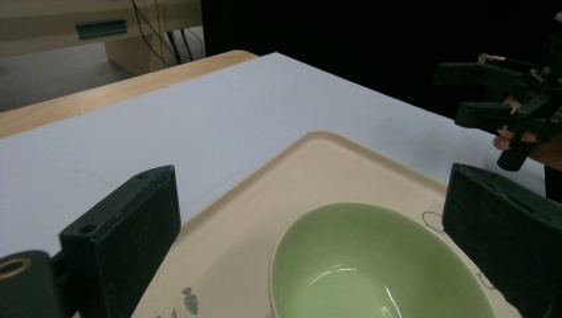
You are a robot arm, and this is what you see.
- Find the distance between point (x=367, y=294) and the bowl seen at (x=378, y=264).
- about 0.9 in
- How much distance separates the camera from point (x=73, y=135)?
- about 12.4 in
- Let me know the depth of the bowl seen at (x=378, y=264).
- about 8.3 in
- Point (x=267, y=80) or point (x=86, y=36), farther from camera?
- point (x=86, y=36)
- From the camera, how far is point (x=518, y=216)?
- about 2.7 in
